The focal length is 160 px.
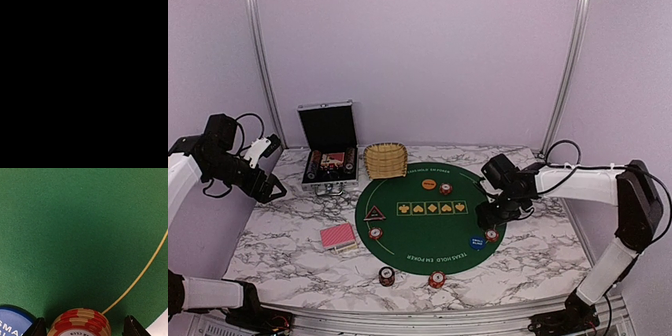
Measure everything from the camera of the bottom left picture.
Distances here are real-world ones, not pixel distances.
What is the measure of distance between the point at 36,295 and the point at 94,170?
0.084m

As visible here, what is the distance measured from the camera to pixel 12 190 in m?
0.081

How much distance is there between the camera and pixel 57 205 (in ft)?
0.276

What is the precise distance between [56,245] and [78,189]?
0.034m

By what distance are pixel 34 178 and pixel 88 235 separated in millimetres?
46

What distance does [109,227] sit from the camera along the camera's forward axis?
0.087m

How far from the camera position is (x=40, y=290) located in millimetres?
94

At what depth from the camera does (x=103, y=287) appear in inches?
3.69

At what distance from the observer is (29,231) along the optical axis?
0.086 meters

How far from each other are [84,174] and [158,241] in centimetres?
6.0

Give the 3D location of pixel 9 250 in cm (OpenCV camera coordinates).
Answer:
(-4.5, -0.1, 8.8)

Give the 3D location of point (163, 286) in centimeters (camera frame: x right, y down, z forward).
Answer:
(5.4, 2.4, 9.5)

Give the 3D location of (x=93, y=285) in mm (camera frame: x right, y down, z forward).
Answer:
(6, 20, 93)

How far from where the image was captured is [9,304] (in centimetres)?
9.6

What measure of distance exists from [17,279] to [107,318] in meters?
0.064

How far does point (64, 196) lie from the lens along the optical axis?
3.27 inches

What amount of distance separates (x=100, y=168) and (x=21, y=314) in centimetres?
10.5

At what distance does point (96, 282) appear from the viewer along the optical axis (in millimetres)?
93
